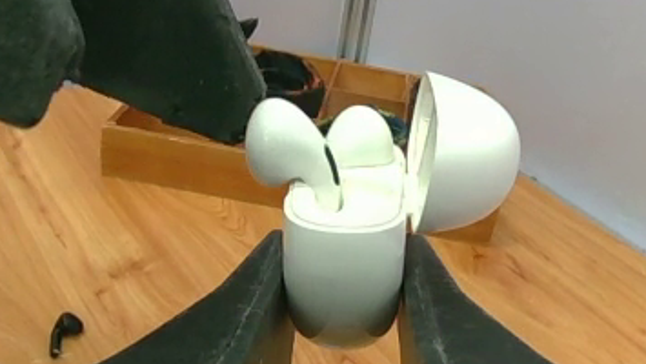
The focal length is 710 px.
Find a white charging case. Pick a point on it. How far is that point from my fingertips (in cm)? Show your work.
Where the fingertips would meet: at (347, 250), depth ≈ 14.9 cm
White charging case: at (454, 175), depth ≈ 11.0 cm
Ahead = object depth - fingertip depth = 11.0 - 14.9 = -3.9 cm
Right of the fingertips ≈ 1.8 cm
Down from the fingertips ≈ -1.7 cm
Total distance = sqrt(ahead^2 + right^2 + down^2) = sqrt((-3.9)^2 + 1.8^2 + (-1.7)^2) = 4.6 cm
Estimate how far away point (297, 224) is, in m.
0.111
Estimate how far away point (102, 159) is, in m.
0.611
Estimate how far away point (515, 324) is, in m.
0.536
